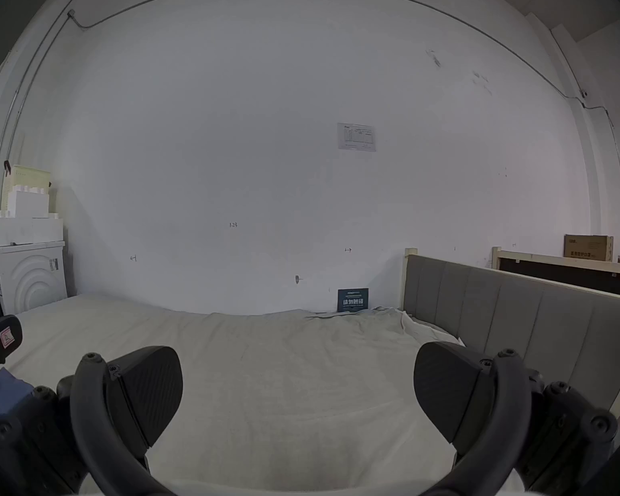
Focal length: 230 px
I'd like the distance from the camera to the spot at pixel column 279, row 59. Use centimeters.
109 centimeters

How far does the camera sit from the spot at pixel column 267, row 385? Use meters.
0.56 meters

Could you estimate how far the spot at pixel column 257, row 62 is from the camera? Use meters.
1.07 meters

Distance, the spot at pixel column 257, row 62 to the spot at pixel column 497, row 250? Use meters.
2.08 meters

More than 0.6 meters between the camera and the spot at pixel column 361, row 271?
Yes

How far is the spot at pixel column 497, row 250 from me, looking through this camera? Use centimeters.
131 centimeters

